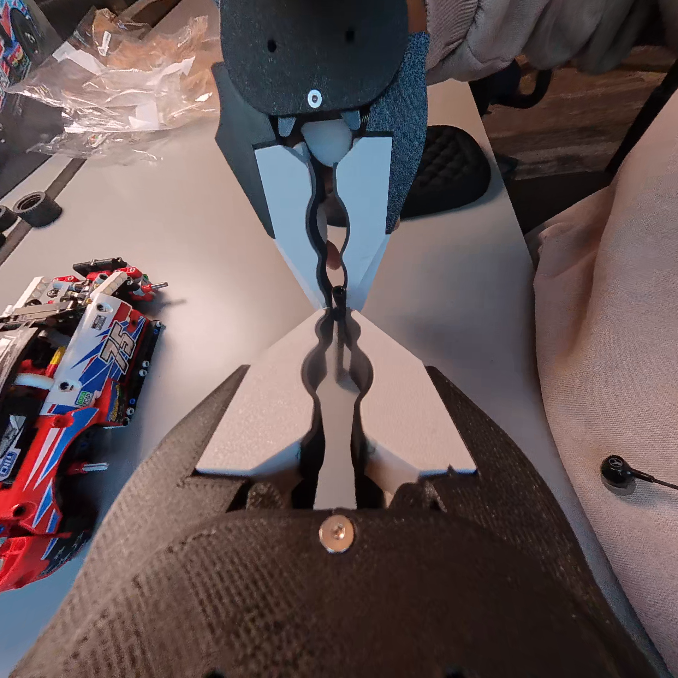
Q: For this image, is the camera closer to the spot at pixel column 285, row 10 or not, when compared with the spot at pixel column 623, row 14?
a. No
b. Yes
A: b
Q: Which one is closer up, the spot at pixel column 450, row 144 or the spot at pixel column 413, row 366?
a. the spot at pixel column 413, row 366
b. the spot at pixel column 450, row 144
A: a
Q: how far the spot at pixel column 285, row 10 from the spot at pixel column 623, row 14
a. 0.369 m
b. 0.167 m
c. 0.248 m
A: c
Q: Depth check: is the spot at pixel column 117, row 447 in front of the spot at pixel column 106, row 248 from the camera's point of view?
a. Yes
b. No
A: a
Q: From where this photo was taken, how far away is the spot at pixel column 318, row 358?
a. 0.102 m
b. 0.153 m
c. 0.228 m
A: a
